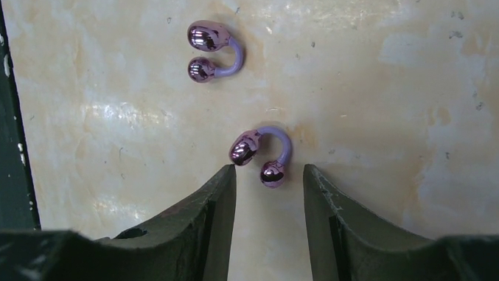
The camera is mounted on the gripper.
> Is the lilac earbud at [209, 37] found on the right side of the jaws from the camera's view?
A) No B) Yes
A)
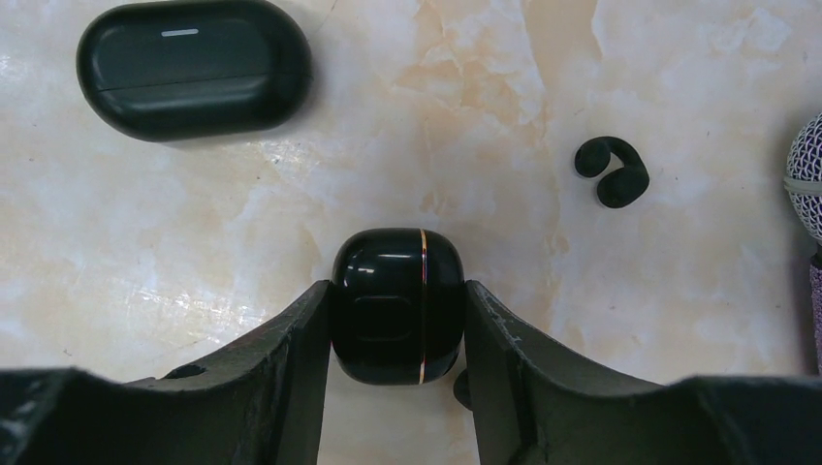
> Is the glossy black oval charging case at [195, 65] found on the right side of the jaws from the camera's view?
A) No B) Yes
A)
